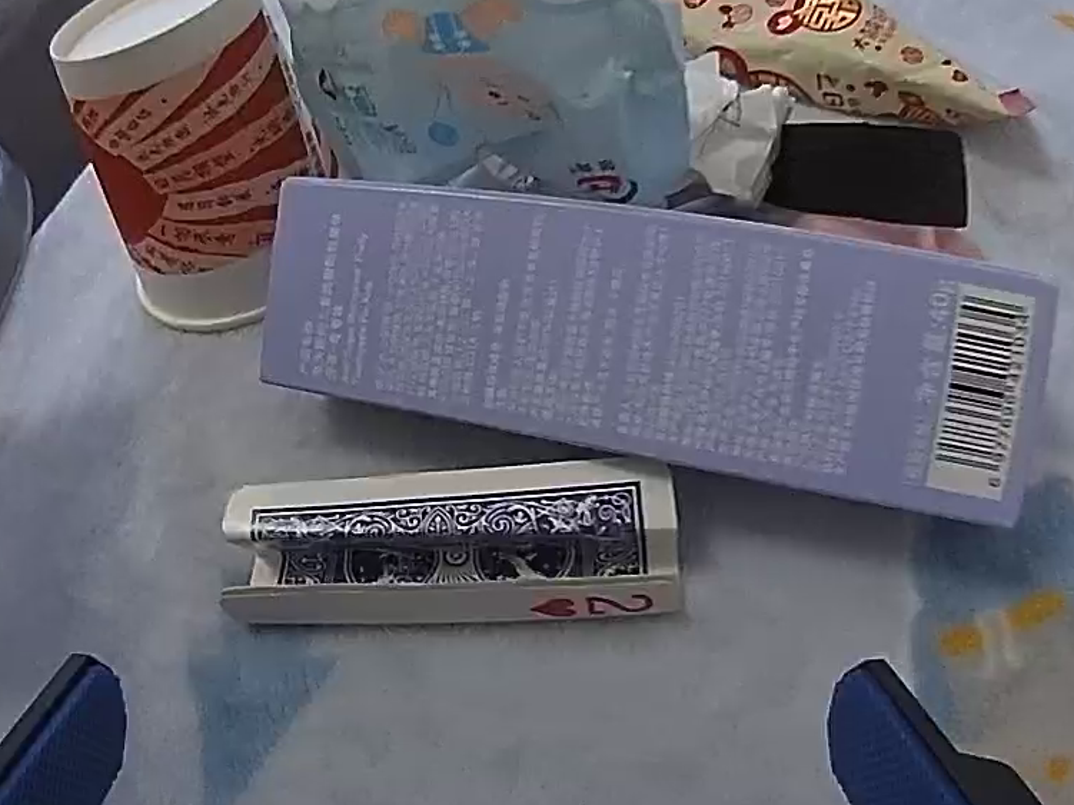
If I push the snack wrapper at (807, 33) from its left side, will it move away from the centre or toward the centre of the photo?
Away from the centre
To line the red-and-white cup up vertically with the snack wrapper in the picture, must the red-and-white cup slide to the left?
No
